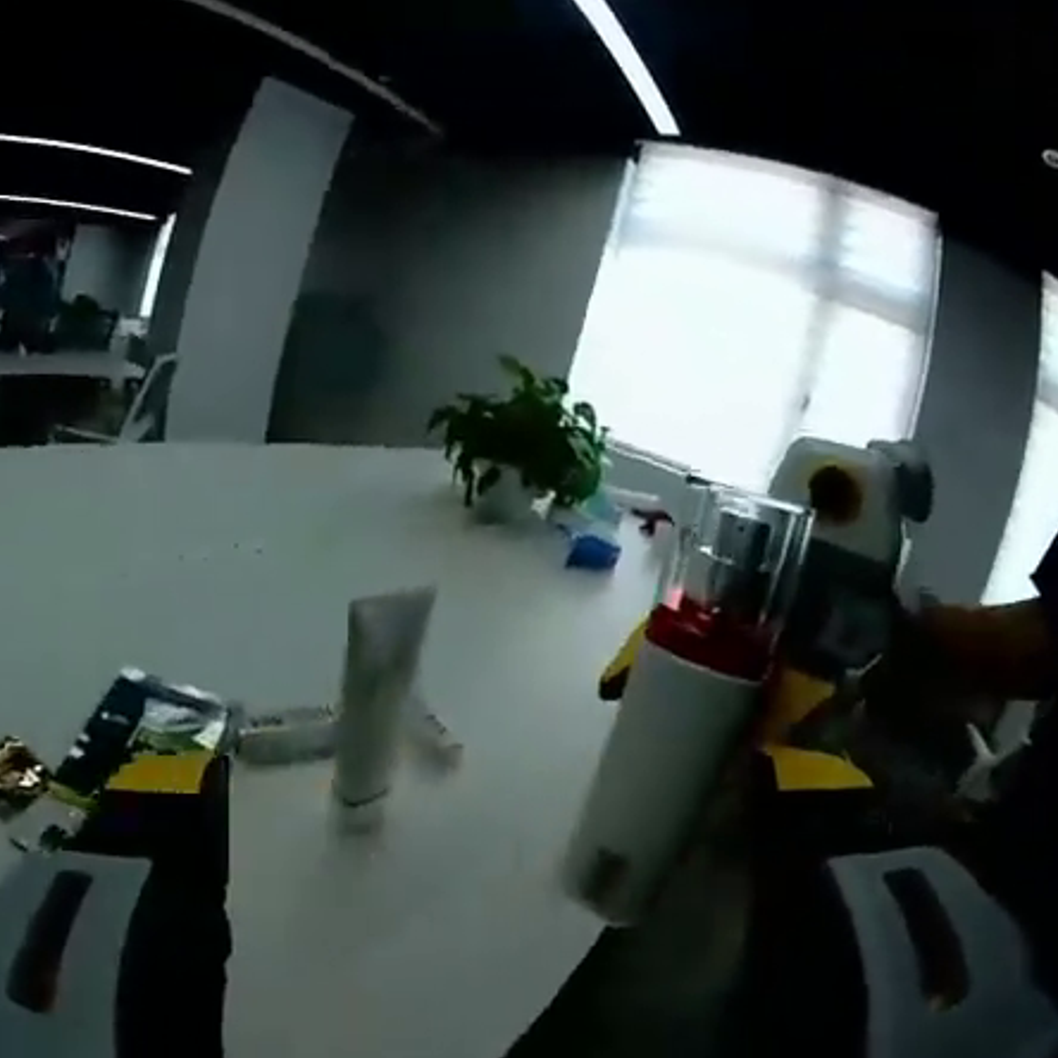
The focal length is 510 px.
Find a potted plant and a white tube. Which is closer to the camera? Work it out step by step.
Potted plant: at (525, 439), depth ≈ 104.7 cm
White tube: at (377, 694), depth ≈ 26.1 cm
Depths: 26.1 < 104.7
Answer: white tube
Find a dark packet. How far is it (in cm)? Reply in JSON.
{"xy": [129, 730], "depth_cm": 28.9}
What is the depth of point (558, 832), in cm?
34.3
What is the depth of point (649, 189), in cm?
222.1
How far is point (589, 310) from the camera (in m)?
2.471
